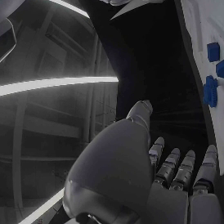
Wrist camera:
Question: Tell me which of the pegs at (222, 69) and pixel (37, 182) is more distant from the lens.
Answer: Pixel (37, 182).

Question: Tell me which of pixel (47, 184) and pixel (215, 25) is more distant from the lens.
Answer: Pixel (47, 184).

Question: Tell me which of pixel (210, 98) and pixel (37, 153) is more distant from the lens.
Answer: Pixel (37, 153).

